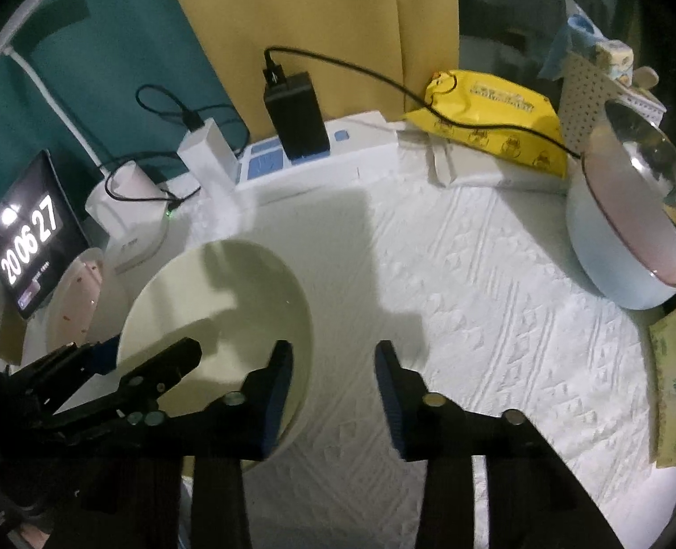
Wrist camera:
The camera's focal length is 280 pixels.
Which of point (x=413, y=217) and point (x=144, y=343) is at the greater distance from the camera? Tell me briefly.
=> The more distant is point (x=413, y=217).
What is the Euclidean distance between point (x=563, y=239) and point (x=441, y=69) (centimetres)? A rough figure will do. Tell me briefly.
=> I'd say 18 centimeters.
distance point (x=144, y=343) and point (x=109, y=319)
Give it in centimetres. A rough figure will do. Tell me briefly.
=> About 8 centimeters, straight-line.
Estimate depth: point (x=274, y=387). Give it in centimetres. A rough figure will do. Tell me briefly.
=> I'd say 8 centimeters.
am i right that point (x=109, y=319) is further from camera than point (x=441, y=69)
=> no
